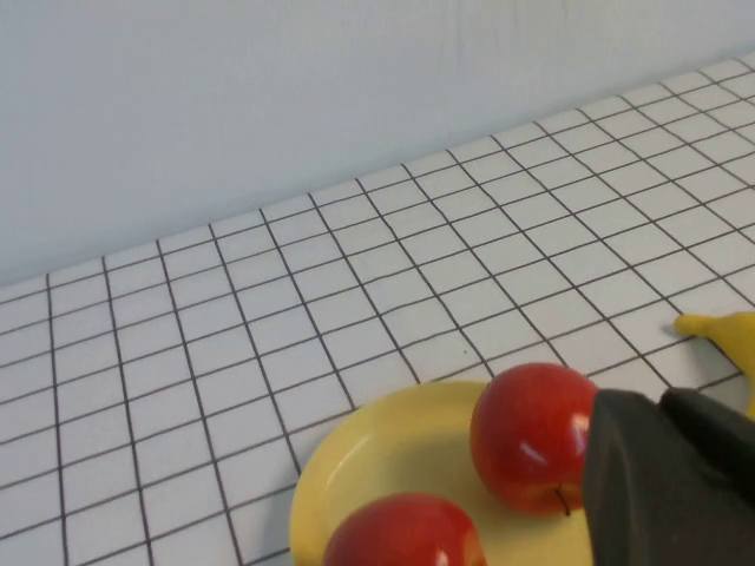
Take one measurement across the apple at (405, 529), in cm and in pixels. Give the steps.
Real size ≈ 6.8 cm
Opposite edges: (336, 529), (476, 529)
Apparent size = 476 − 336 = 140 px
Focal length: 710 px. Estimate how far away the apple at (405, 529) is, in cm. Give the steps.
Depth = focal length × real size ÷ apparent size = 710 × 6.8 ÷ 140 = 34.5 cm
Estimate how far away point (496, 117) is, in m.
0.715
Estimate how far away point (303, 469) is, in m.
0.449
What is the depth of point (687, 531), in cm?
6.1
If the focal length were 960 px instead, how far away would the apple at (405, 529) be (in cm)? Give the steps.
Depth = focal length × real size ÷ apparent size = 960 × 6.8 ÷ 140 = 46.6 cm
